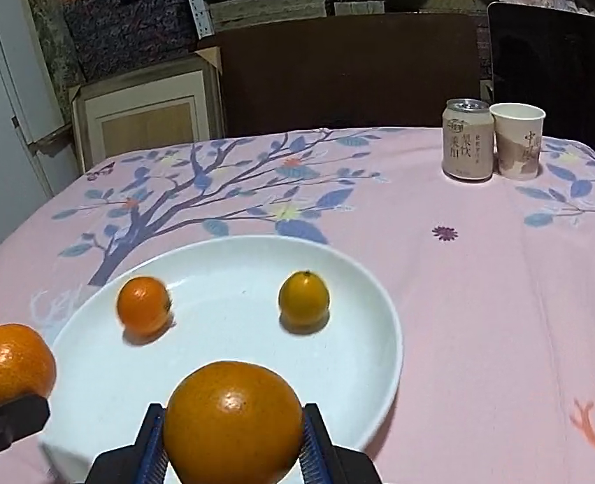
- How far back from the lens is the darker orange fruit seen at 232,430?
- 9.5cm from the camera.
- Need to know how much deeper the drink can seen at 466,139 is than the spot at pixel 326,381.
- By about 20.3cm.
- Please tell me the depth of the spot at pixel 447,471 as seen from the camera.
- The camera is 21.2cm from the spot at pixel 447,471.
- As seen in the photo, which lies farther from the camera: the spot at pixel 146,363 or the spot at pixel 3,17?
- The spot at pixel 3,17 is the farther one.
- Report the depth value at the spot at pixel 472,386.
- Its depth is about 25.9cm.
